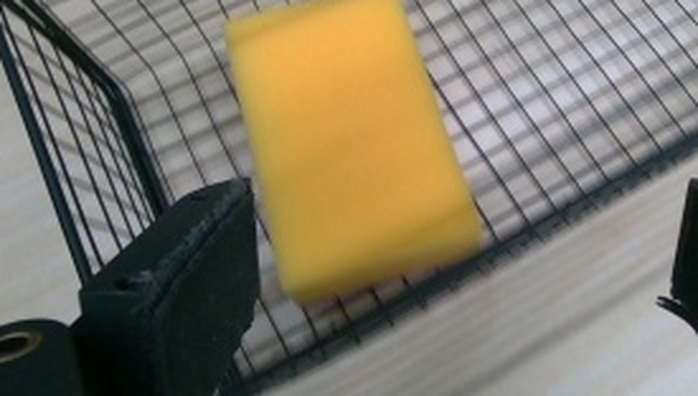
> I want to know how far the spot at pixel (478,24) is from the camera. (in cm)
Around 23.8 cm.
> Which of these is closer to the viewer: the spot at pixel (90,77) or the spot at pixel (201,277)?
The spot at pixel (201,277).
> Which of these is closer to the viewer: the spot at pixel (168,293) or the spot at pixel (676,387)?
The spot at pixel (168,293).
